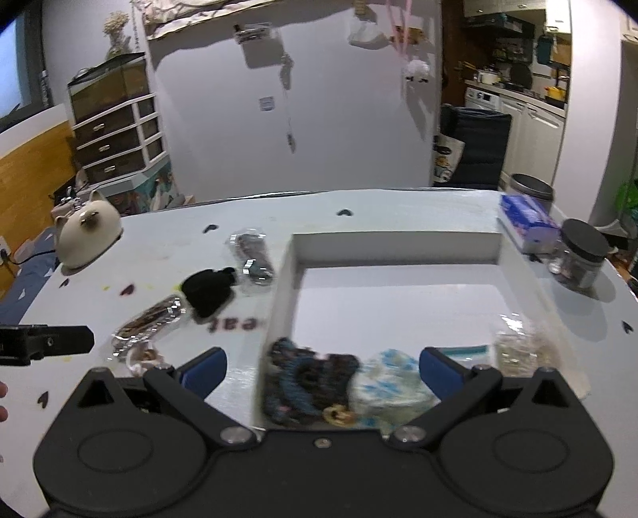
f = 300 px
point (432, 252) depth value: 0.41 m.
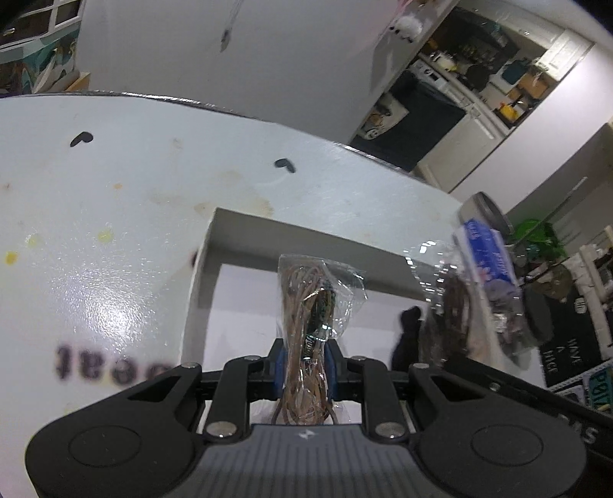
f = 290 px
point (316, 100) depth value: 0.89 m.
